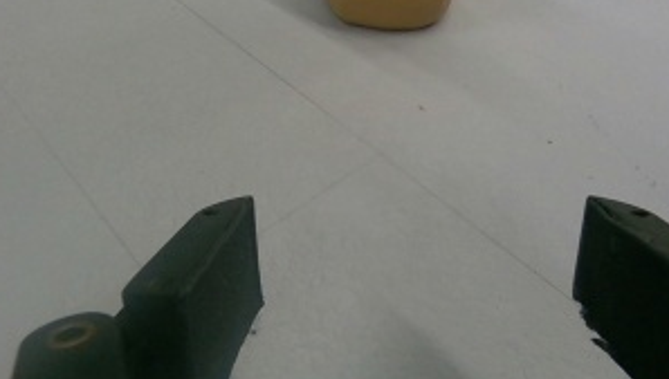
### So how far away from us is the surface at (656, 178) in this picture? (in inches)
around 7.3 in

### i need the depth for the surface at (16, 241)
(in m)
around 0.165 m

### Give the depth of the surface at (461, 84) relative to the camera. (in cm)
around 22.3 cm

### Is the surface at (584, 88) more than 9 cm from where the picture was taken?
yep

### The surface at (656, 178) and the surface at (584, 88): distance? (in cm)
around 5.8 cm

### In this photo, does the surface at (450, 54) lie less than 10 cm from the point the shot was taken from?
nope

